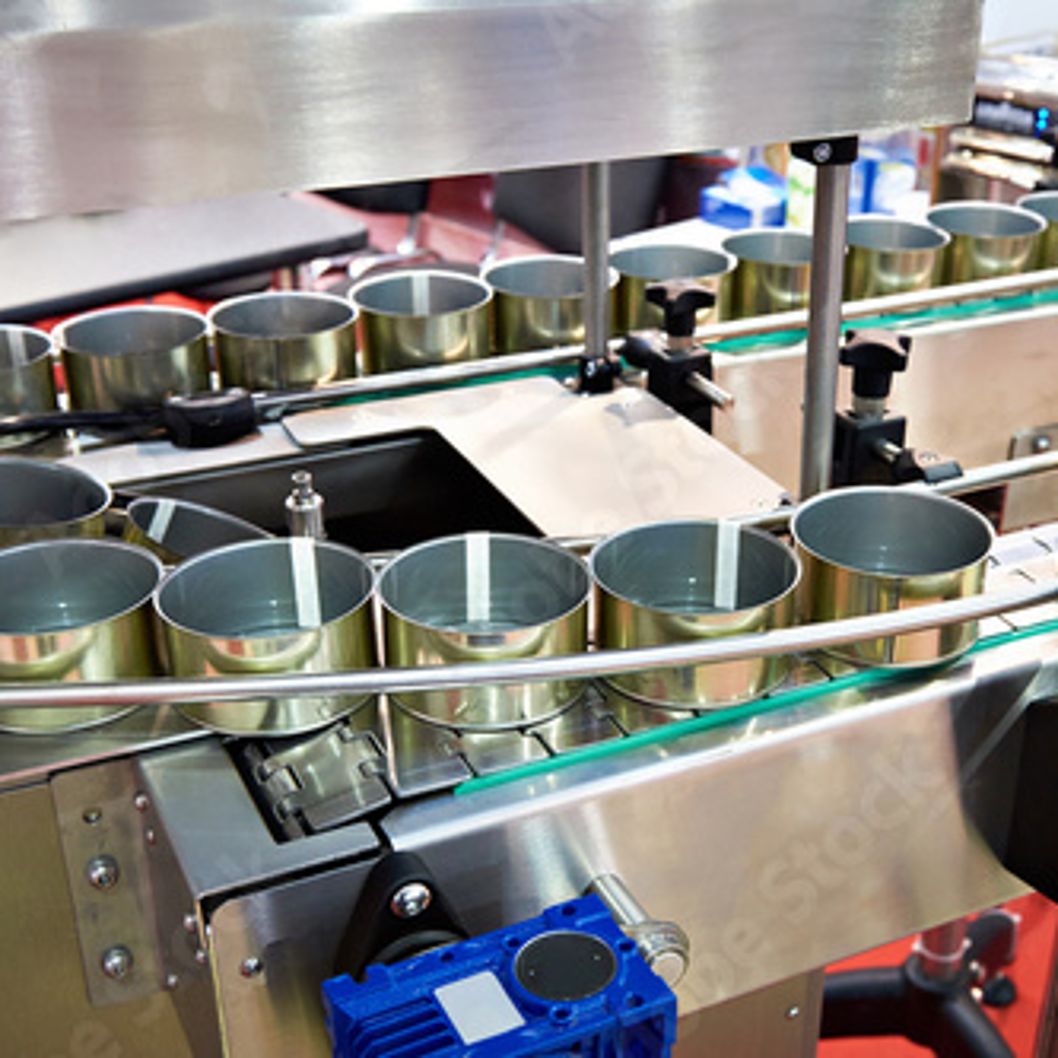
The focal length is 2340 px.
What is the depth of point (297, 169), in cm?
89.4
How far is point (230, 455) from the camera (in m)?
1.287
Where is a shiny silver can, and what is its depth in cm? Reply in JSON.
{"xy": [52, 624], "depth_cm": 111.4}
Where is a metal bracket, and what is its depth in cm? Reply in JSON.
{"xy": [109, 881], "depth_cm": 105.0}
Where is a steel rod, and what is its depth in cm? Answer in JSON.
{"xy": [824, 328], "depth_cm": 114.7}
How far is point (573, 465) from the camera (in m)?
1.279
